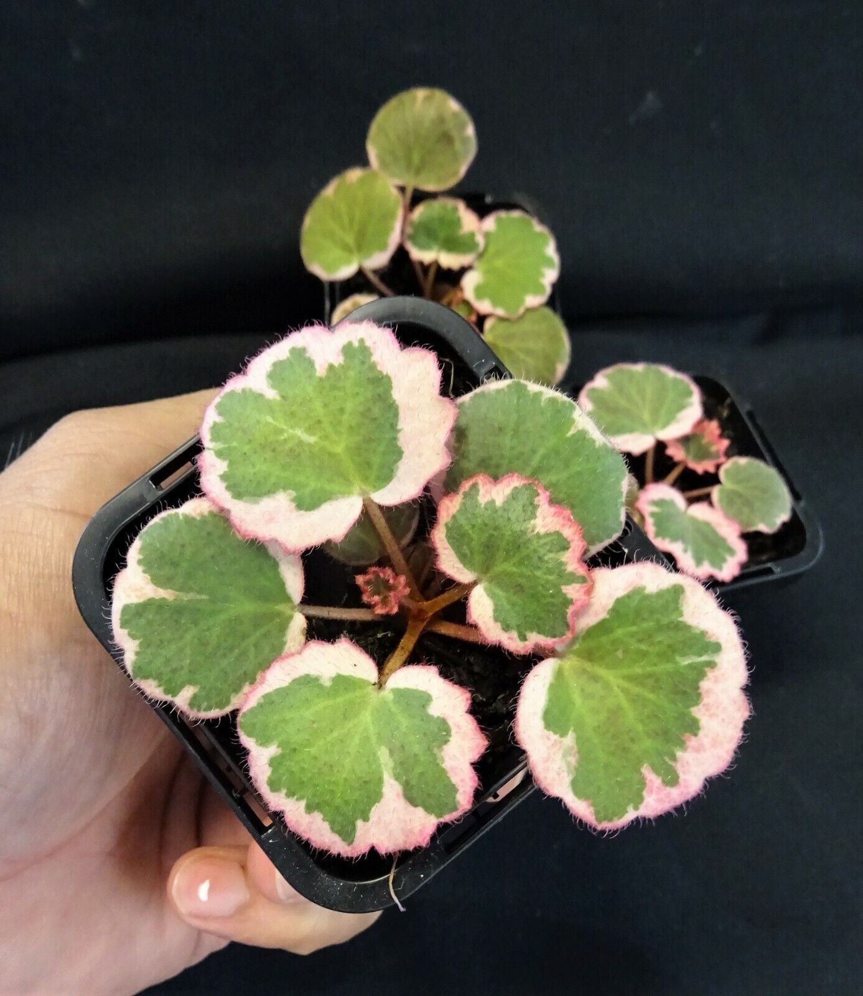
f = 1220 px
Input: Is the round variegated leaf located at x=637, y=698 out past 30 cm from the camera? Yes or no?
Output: No.
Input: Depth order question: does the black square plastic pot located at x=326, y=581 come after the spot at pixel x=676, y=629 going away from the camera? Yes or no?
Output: Yes.
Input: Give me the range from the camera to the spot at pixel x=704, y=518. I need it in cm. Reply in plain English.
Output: From the viewpoint of this photo, the spot at pixel x=704, y=518 is 27.8 cm away.
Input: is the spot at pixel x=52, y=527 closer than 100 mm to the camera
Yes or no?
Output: No.
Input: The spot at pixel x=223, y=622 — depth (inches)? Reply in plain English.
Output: The spot at pixel x=223, y=622 sits 7.0 in from the camera.
